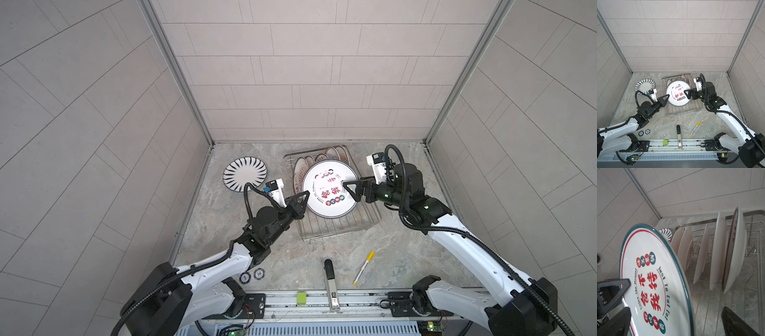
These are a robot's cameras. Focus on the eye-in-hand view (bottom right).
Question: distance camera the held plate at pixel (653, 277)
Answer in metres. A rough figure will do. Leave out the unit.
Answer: 0.14

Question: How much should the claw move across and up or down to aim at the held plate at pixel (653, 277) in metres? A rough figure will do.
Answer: left by 0.03, then up by 0.00

